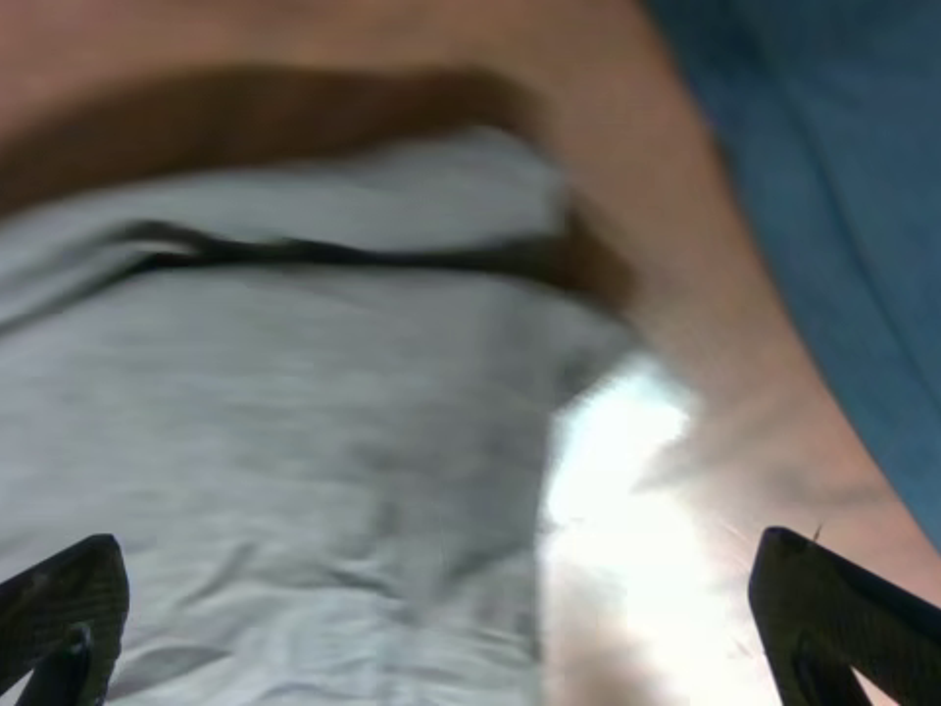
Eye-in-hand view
For the TCP to aim directly at the navy garment near (885,100), the required in-plane correction is 13.2 cm right and 6.1 cm up.
The approach-axis offset between the TCP and the navy garment near (885,100) is 12.8 cm.
